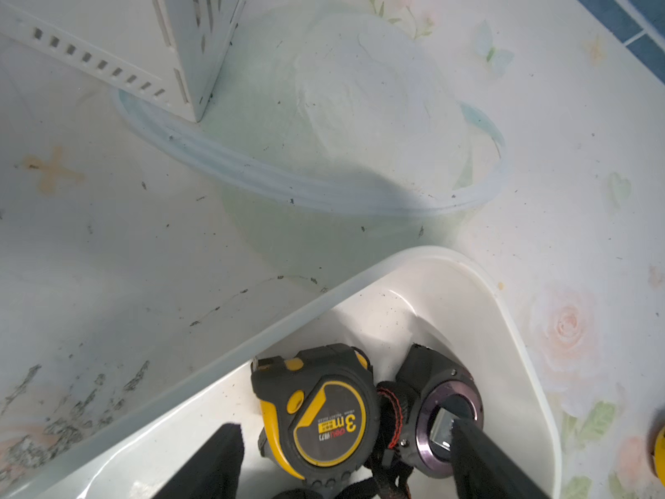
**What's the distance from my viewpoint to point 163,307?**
6.0 inches.

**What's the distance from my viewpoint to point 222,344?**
6.3 inches.

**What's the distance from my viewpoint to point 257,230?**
6.7 inches.

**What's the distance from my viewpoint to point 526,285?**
9.1 inches.

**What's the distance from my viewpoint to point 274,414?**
5.2 inches.

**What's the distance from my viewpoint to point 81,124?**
6.0 inches.

